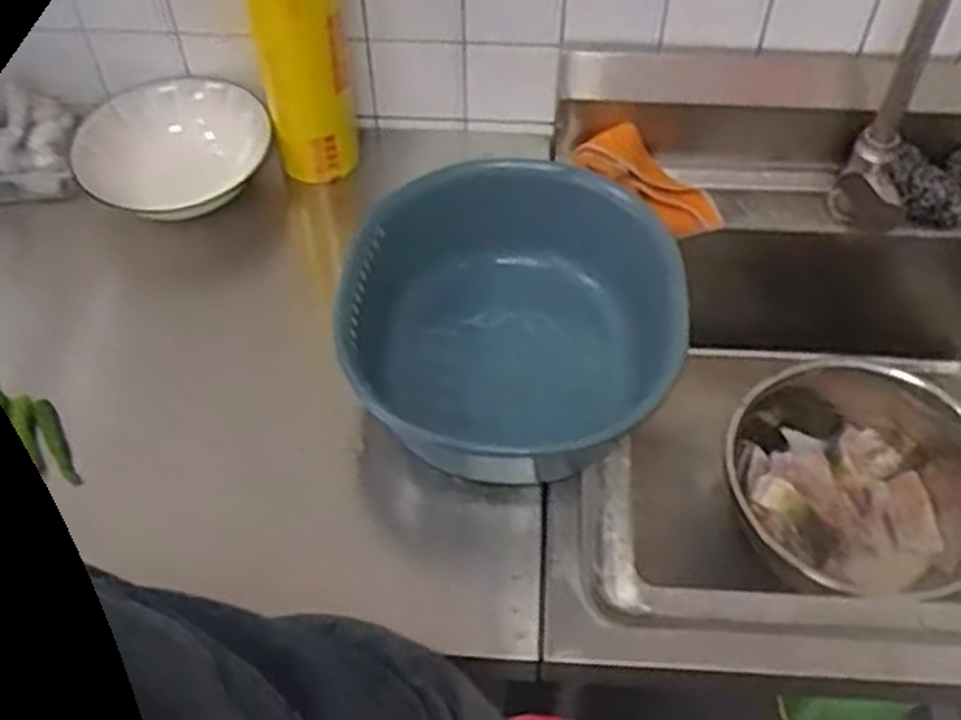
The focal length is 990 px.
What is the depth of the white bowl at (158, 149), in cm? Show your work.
Edge pixels: (70, 148), (270, 148)
Actual span ≈ 21.0 cm
Span in the image = 270 − 70 = 200 px
Depth = focal length × actual span ÷ span in the image = 990 × 21.0 ÷ 200 = 104.0 cm
